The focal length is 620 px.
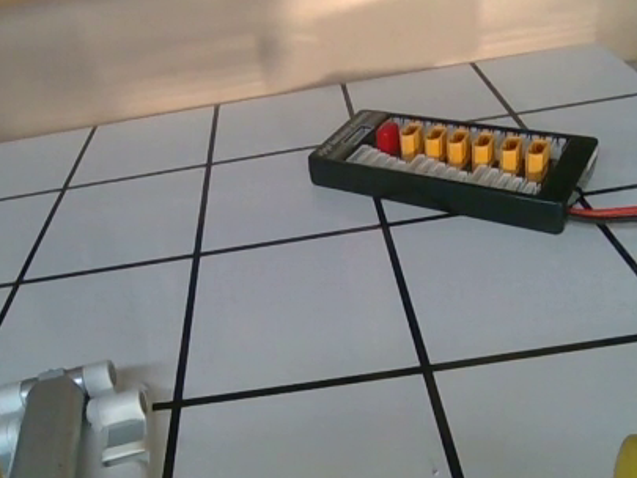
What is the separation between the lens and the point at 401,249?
12.16 inches

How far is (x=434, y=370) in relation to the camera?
0.244m

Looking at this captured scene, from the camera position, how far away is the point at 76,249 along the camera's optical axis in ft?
1.146

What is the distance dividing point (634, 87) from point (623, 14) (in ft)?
0.285

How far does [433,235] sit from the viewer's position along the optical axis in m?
0.314

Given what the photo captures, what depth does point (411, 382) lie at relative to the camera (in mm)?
240

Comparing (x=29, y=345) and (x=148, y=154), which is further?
(x=148, y=154)

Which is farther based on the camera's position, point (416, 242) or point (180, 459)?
point (416, 242)

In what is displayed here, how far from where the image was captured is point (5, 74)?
46.7 cm

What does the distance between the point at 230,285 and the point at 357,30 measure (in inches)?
9.88

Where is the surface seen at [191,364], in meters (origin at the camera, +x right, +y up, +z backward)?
(-0.054, -0.053, -0.263)

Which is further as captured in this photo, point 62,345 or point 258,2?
point 258,2

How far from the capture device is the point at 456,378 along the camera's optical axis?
0.239m

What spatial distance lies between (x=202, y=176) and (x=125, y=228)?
2.49 inches

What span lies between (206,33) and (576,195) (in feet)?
0.949

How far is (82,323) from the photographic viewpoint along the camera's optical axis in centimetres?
29.5

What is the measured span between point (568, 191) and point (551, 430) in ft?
0.419

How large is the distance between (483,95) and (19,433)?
1.166 feet

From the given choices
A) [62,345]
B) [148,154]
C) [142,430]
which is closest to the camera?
[142,430]

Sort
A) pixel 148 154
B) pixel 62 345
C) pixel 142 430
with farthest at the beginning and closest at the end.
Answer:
pixel 148 154, pixel 62 345, pixel 142 430

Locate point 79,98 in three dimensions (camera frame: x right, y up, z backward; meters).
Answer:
(-0.188, 0.111, -0.481)

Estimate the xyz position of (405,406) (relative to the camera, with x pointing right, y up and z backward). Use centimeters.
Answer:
(3.2, -6.2, -23.1)

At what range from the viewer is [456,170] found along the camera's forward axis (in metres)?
0.328
